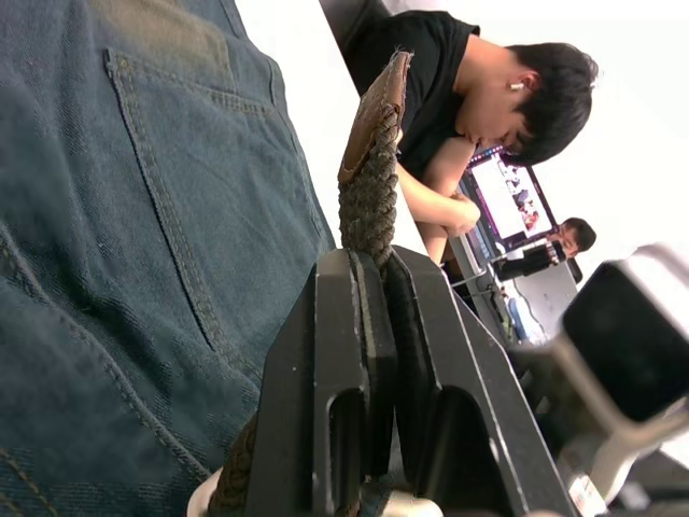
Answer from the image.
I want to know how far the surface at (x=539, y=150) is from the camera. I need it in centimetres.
91.4 centimetres.
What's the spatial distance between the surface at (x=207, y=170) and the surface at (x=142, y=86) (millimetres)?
53 millimetres.
